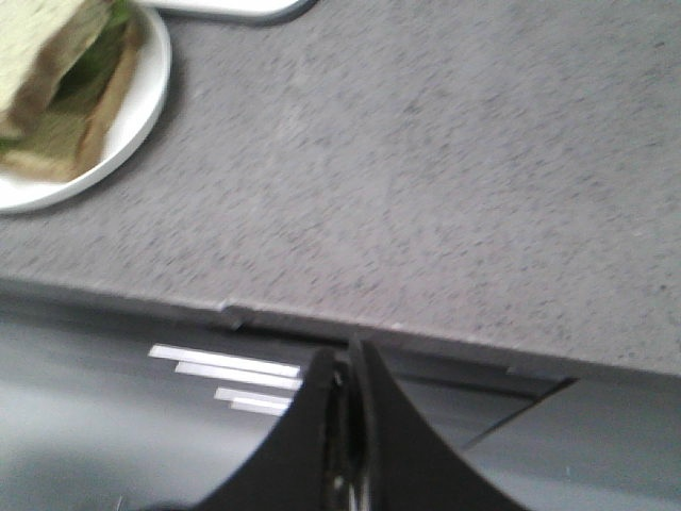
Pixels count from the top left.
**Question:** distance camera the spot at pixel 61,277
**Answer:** 0.306 metres

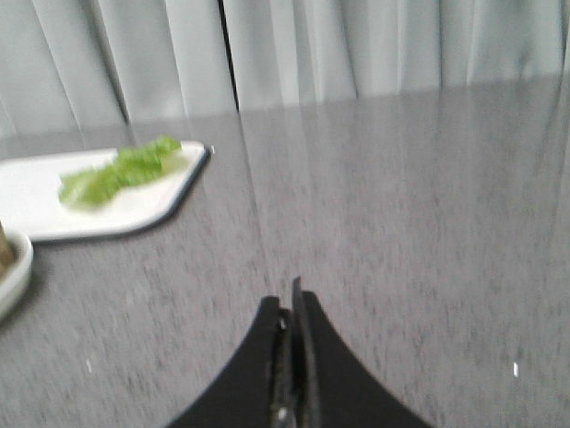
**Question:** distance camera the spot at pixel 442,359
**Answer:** 0.231 metres

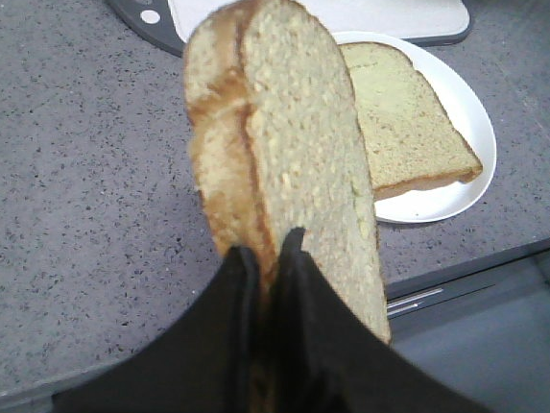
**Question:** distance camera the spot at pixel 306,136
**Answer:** 0.135 metres

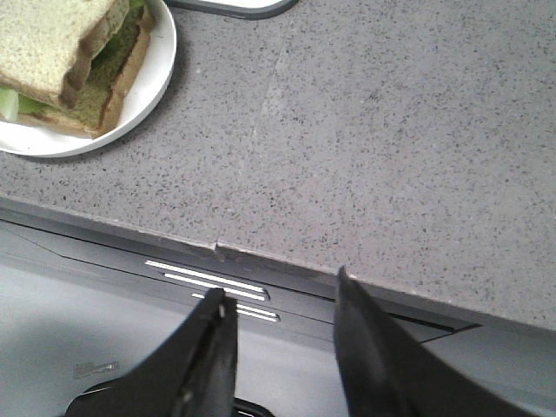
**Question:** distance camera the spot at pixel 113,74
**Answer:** 0.332 metres

